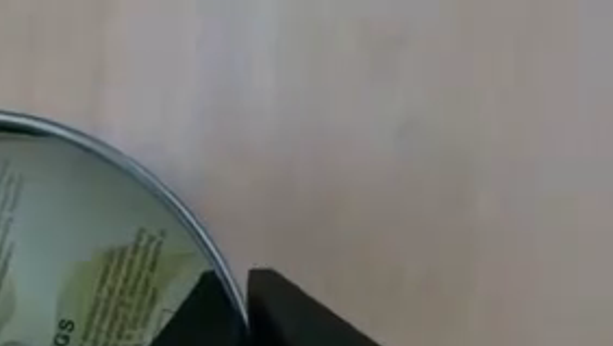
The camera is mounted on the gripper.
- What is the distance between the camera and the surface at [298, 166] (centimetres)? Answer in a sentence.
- The image puts the surface at [298, 166] at a depth of 17.7 centimetres.
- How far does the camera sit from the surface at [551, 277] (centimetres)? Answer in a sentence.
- From where the picture was taken, the surface at [551, 277] is about 17.6 centimetres away.
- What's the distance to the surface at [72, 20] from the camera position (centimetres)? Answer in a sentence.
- Relative to the camera, the surface at [72, 20] sits at a depth of 17.8 centimetres.
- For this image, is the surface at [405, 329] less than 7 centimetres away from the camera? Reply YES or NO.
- NO.
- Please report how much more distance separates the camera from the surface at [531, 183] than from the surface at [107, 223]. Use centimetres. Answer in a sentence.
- The camera's distance to the surface at [531, 183] is greater than its distance to the surface at [107, 223] by 6.8 centimetres.
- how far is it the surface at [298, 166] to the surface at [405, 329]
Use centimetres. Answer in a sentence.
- Taking depth into account, the surface at [298, 166] and the surface at [405, 329] are 4.6 centimetres apart.
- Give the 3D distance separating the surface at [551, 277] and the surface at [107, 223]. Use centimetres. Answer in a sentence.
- From the surface at [551, 277] to the surface at [107, 223] it is 11.1 centimetres.
